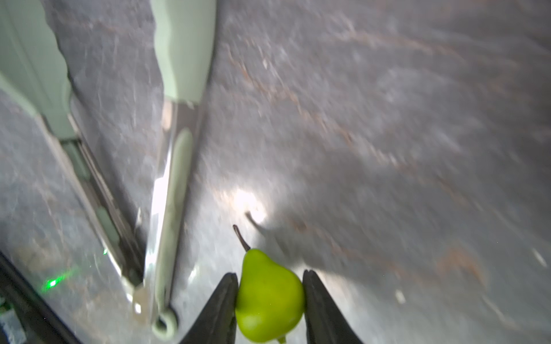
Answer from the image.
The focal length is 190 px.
Say how far the tool tip is from the green pear seen at (268, 297). Report lengths in cm.
Answer:
2.0 cm.
